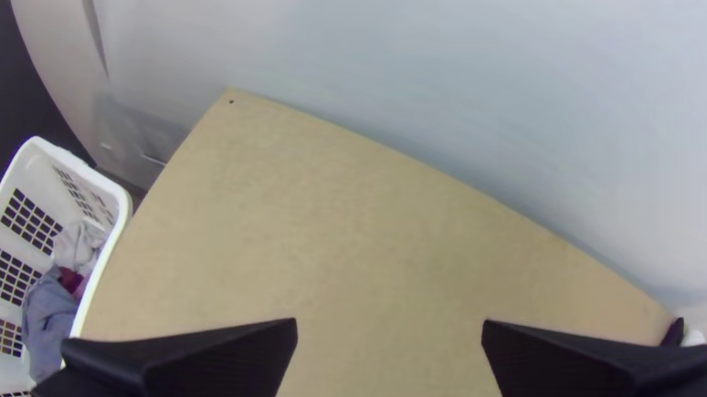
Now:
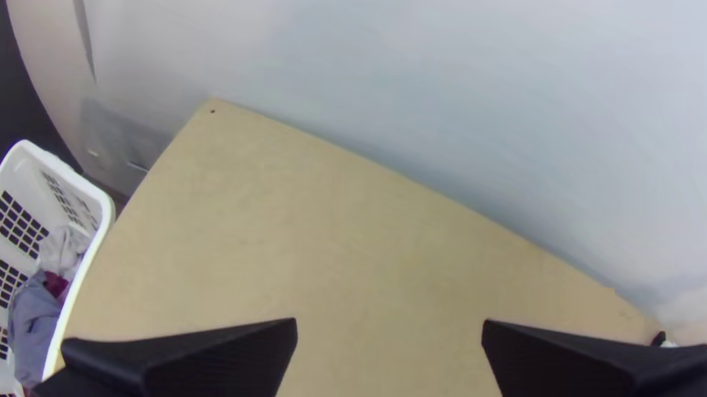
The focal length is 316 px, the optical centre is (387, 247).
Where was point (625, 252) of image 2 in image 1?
[644, 246]
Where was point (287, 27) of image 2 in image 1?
[306, 17]
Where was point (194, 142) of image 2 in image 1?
[211, 135]
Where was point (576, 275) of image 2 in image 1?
[596, 268]
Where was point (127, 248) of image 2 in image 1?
[145, 244]
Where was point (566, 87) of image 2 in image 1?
[591, 80]
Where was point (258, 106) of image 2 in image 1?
[277, 97]
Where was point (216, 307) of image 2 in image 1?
[238, 302]
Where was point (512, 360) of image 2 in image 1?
on the gripper
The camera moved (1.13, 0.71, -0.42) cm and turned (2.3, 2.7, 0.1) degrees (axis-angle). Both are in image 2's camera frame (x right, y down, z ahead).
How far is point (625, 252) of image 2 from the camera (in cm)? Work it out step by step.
In image 1: (644, 246)
Lens distortion: too large to triangulate
Estimated depth ≈ 49.9 cm
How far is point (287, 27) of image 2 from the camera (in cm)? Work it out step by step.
In image 1: (306, 17)
Lens distortion: too large to triangulate
Estimated depth ≈ 30.2 cm
